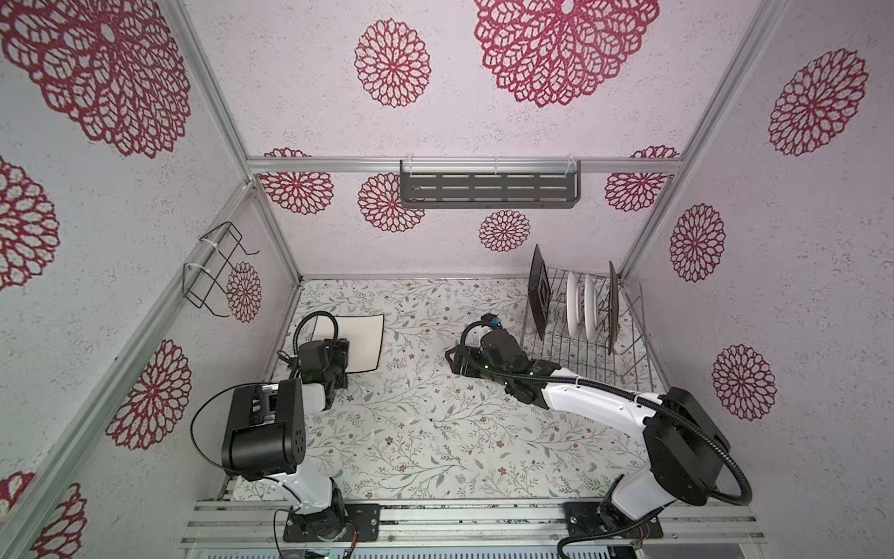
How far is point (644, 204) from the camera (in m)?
1.067
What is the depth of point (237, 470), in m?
0.469
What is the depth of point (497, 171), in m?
0.942
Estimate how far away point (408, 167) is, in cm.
93.8
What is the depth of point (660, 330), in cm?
110.0
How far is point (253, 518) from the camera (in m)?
0.791
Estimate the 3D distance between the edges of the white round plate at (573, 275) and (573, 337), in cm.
17.9
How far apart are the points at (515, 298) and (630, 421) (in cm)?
72.2
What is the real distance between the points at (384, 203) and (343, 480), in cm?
76.5
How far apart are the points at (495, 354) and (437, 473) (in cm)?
36.4
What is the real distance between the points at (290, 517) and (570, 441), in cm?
67.4
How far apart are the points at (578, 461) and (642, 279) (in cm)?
69.3
